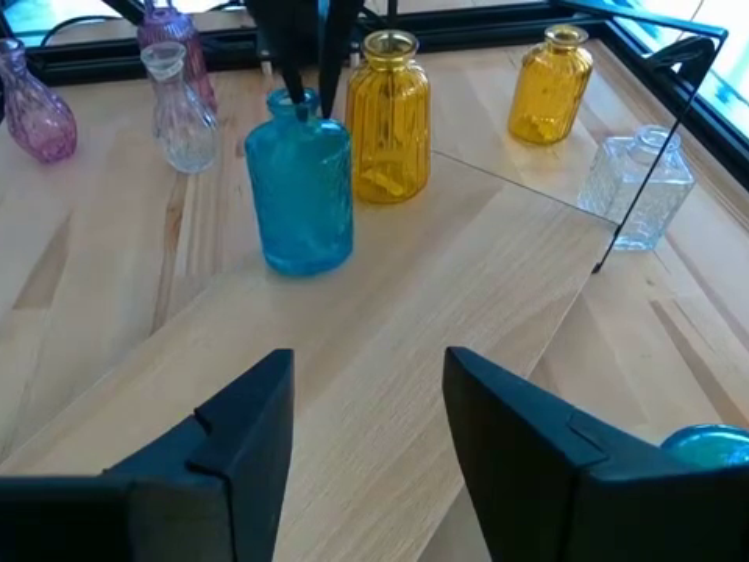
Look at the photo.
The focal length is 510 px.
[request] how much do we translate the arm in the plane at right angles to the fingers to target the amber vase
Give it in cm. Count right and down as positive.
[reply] [3.1, -4.0]
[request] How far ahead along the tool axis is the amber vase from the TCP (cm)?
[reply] 25.5
